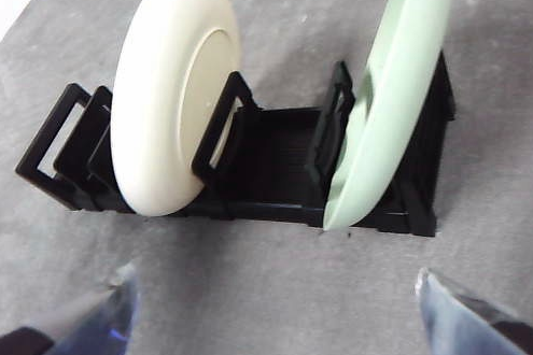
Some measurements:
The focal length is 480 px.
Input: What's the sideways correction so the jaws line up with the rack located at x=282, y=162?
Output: 3mm to the right
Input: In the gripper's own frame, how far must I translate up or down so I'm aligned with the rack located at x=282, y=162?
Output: 66mm down
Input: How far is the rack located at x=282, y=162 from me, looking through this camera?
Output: 444mm
